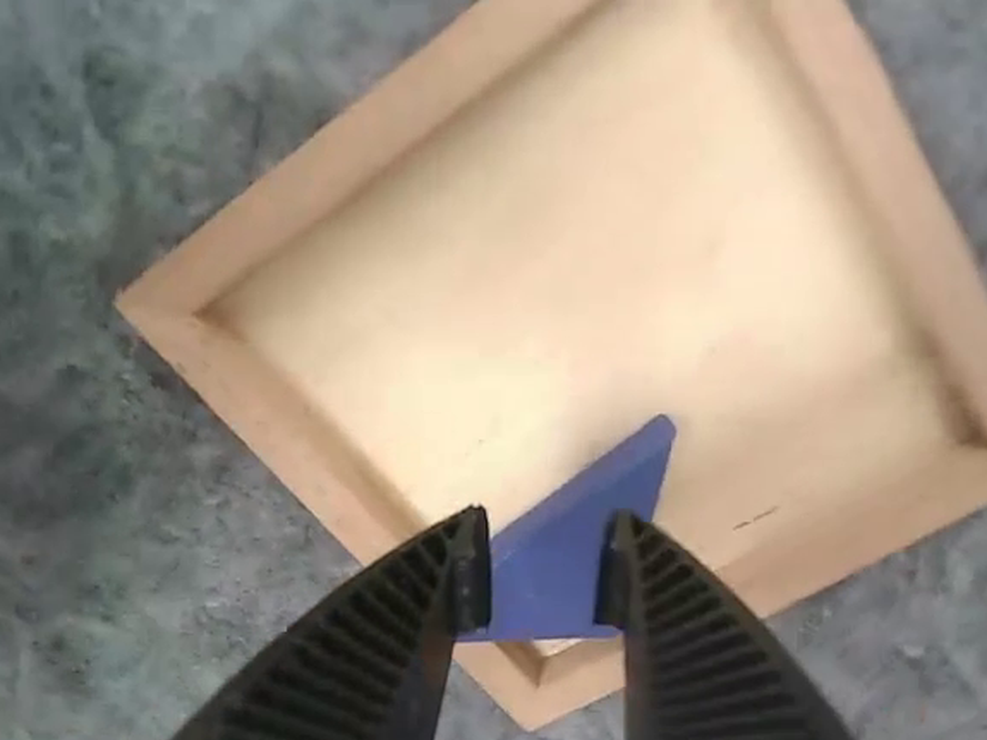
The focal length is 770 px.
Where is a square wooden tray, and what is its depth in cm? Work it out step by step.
Pixel: (637, 258)
Opposite edges: (282, 481), (923, 158)
Span in pixels = sqrt((923 - 282)^2 + (481 - 158)^2) = 718 px
Real span ≈ 12.8 cm
Distance from the camera = focal length * real span / span in pixels = 770 * 12.8 / 718 = 13.7 cm
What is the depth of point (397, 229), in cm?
13.6
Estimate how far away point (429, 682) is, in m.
0.10
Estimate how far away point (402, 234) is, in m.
0.14
